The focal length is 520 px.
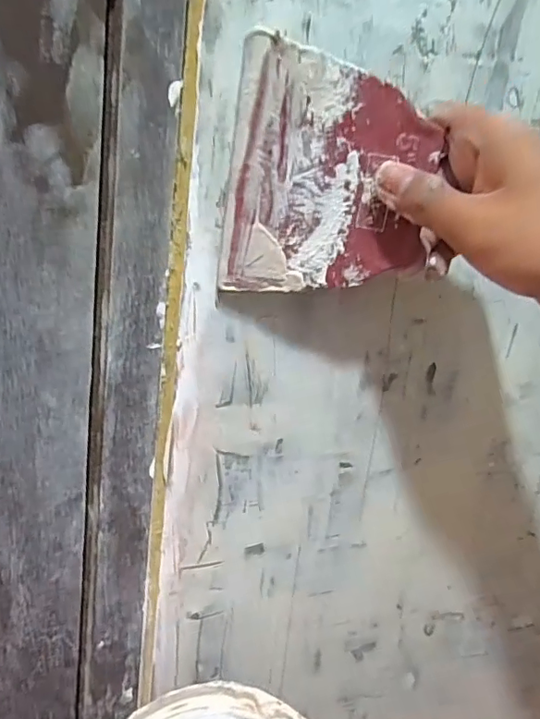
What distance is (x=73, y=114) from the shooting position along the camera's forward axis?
0.896 feet

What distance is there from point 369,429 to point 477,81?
228 mm

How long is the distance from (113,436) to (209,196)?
5.99 inches

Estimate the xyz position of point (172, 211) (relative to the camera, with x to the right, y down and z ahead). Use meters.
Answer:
(-0.055, -0.083, 0.292)

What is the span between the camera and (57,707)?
352mm

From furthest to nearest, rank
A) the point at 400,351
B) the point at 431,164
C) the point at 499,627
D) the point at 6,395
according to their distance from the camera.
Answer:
the point at 499,627, the point at 400,351, the point at 6,395, the point at 431,164

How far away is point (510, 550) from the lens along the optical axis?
1.370 feet

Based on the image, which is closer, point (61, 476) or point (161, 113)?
point (161, 113)

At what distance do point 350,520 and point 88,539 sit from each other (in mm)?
178

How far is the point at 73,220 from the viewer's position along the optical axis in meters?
0.28

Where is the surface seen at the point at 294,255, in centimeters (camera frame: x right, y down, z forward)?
(1.4, -5.8, 28.9)

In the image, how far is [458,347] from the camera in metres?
0.36

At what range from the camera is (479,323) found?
0.36 metres

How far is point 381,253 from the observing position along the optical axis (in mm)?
286

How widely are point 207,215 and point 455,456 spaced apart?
0.24 meters

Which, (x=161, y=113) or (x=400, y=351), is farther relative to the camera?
(x=400, y=351)

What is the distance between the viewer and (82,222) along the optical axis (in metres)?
0.29

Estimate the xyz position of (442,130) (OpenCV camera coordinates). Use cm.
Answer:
(8.6, -11.4, 26.0)

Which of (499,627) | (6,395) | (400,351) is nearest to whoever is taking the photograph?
(6,395)

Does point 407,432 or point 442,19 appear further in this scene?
point 407,432

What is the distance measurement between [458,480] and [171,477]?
0.21m

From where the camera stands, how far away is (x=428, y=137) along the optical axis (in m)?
0.26

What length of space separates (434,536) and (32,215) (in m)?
0.35
